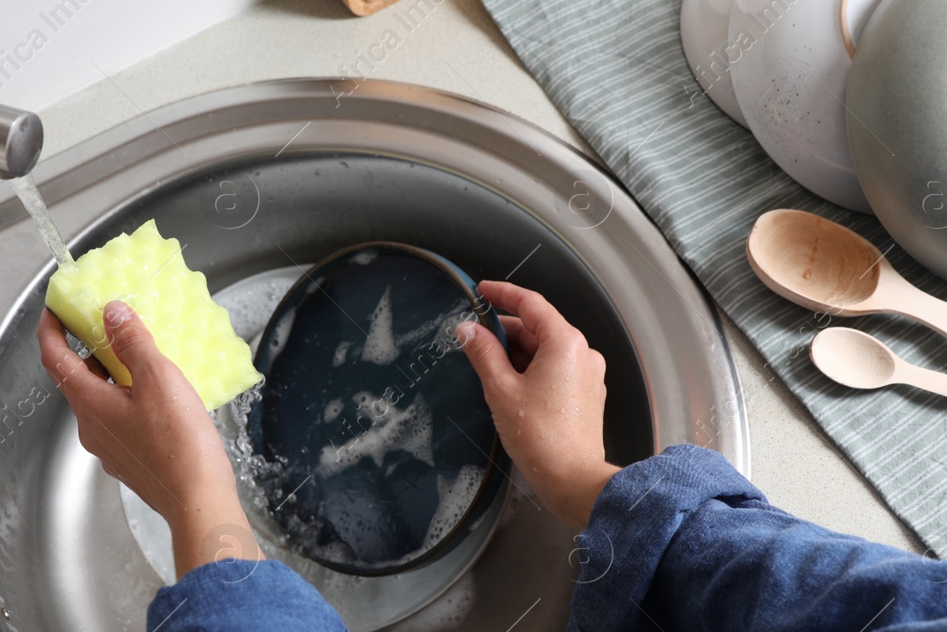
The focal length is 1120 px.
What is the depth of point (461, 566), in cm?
70.7
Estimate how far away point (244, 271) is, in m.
0.785
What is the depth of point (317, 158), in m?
0.717
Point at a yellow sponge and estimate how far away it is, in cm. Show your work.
Pixel: (159, 308)
Edges: (78, 260), (258, 379)
Size in the image = √((258 − 78)² + (379 − 260)²) = 216 px
Actual size ≈ 11.9 cm
Depth = focal length × actual size / size in the image = 1120 × 11.9 / 216 = 61.7 cm
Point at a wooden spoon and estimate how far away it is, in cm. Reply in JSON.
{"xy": [889, 367], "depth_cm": 60.3}
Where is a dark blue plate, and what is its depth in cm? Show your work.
Pixel: (375, 410)
Edges: (375, 574), (378, 243)
Size in the image = √((378 − 375)² + (574 − 243)²) = 331 px
Actual size ≈ 20.7 cm
Depth = focal length × actual size / size in the image = 1120 × 20.7 / 331 = 70.0 cm
